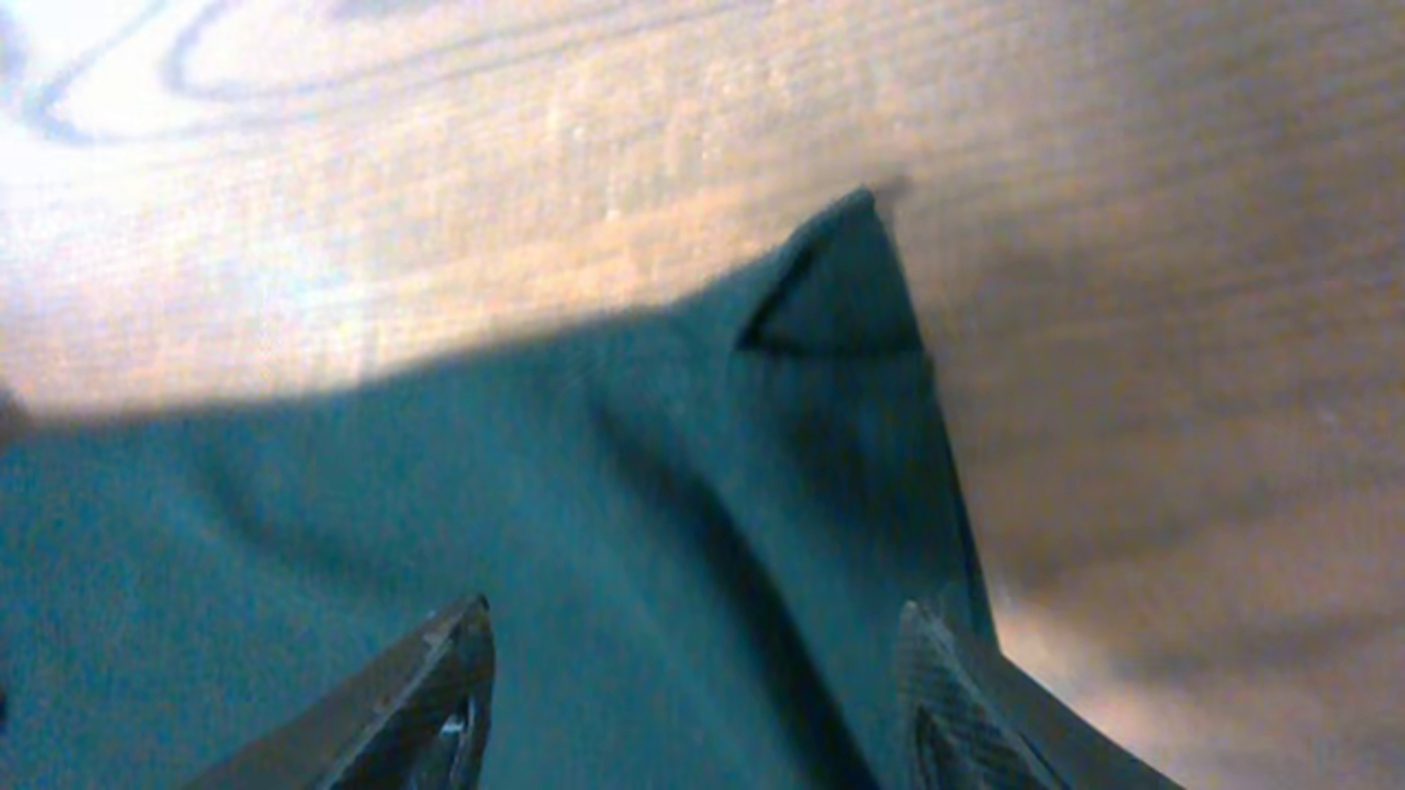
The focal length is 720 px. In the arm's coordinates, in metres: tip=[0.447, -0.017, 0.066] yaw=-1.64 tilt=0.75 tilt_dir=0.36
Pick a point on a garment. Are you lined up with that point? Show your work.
Garment: pixel (666, 472)
Where the gripper would land, going straight down: (811, 618)
Error right in the image ≈ -0.035 m
Error up in the image ≈ 0.035 m
Image right, in the arm's axes = (cos(yaw), sin(yaw)) = (cos(-1.64), sin(-1.64)) = (-0.069, -0.998)
Image up, in the arm's axes = (-sin(yaw), cos(yaw)) = (0.998, -0.069)
Move = error right × image right + error up × image up = -0.035 × (-0.069, -0.998) + 0.035 × (0.998, -0.069) = (0.037, 0.033) m
New position = tip + move = (0.447, -0.017) + (0.037, 0.033) = (0.484, 0.016) m
Length of the move = √(0.037² + 0.033²) = 0.050 m
Lined up (within 0.02 m)? 0.050 ≥ 0.02, so no
